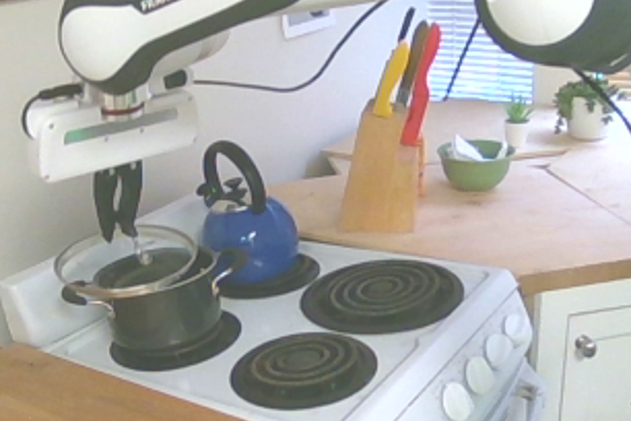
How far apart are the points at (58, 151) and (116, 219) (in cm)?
12.3
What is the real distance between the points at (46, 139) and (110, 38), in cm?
18.9
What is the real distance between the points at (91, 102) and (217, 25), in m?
0.244
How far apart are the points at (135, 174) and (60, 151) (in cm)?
10.4
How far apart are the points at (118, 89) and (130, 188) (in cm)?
22.9
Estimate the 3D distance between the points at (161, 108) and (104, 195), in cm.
11.9
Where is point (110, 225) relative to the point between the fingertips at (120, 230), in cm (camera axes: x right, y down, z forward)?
-1.0, -0.4, -1.0
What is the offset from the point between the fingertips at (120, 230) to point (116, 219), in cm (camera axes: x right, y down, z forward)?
0.0, -1.1, -2.4
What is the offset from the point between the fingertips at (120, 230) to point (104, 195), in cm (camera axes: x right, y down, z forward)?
-1.0, -3.8, -4.1
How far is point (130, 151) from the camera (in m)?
0.921
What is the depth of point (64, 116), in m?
0.850
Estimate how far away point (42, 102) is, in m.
0.844
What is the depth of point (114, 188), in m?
0.938
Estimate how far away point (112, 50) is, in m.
0.704
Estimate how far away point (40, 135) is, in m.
0.842
